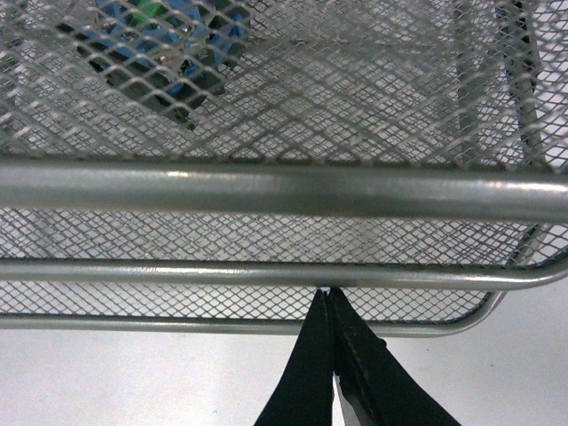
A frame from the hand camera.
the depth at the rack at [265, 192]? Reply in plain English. The distance between the camera and the rack at [265, 192] comes out to 7.6 centimeters.
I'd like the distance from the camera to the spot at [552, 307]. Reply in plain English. The camera sees the spot at [552, 307] at a depth of 18.6 centimeters.
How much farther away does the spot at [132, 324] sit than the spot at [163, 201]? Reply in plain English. Behind the spot at [163, 201], at a greater camera distance, sits the spot at [132, 324], by 6.4 centimeters.
